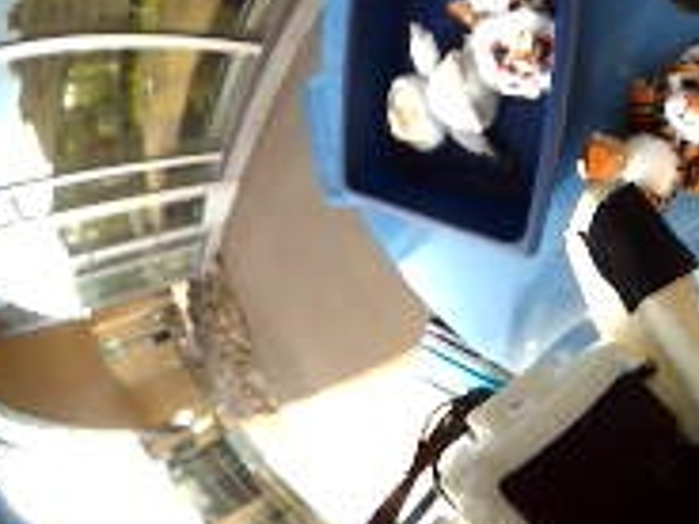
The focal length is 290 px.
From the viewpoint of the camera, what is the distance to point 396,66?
308 mm

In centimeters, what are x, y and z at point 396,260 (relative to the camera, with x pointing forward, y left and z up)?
(46.7, -7.5, 0.2)

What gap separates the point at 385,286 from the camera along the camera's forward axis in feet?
5.549

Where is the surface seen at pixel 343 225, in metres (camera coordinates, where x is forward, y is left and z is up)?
(1.775, 0.038, 0.213)

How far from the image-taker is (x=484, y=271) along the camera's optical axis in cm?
35.3

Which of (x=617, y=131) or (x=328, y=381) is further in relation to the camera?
(x=328, y=381)

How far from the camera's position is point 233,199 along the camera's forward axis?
3.000 meters

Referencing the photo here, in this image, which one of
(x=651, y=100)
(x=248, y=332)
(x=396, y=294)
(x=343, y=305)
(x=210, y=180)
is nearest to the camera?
(x=651, y=100)

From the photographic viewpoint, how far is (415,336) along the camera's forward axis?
1.668m

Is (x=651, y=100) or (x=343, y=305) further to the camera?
(x=343, y=305)

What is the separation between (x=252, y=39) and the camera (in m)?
1.407

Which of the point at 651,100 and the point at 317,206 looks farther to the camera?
the point at 317,206

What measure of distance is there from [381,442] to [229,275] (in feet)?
9.023

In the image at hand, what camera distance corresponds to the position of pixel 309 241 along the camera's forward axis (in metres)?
2.124

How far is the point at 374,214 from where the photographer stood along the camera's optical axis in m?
0.469

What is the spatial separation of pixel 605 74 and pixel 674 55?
74mm

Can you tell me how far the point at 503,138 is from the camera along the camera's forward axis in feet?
0.849

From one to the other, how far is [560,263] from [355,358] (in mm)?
2145

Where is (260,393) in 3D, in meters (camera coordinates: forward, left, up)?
(4.778, 1.511, -2.166)

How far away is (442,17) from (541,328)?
413 millimetres

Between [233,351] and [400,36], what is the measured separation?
5.227m

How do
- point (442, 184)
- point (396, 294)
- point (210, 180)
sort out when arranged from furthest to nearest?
point (210, 180) > point (396, 294) > point (442, 184)

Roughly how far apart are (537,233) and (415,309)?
1.428 m
